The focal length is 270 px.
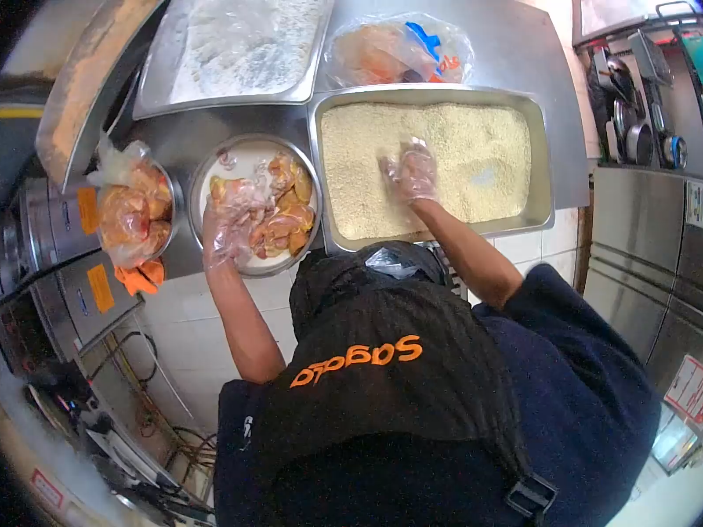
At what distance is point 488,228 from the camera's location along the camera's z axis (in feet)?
1.886

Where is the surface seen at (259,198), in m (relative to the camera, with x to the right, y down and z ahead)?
(-0.163, -0.114, 0.447)

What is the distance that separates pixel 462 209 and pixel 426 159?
0.152 m

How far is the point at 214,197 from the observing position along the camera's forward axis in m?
0.408

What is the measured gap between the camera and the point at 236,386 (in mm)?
328

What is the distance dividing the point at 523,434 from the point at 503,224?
0.499 meters

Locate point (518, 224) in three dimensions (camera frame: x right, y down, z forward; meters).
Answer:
(0.411, -0.097, 0.572)

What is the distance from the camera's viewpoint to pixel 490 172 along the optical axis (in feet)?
1.815

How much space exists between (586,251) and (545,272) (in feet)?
5.798

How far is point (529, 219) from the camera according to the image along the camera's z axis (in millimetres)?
567

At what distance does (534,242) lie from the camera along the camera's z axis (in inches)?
57.58

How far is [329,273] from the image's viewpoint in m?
0.438

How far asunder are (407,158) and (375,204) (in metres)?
0.116

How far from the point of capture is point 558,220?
1391 mm

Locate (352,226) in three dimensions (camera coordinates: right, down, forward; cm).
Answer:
(0.2, -7.7, 55.9)

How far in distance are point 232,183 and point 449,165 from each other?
0.447 meters

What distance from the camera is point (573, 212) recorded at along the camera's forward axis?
1.379 meters
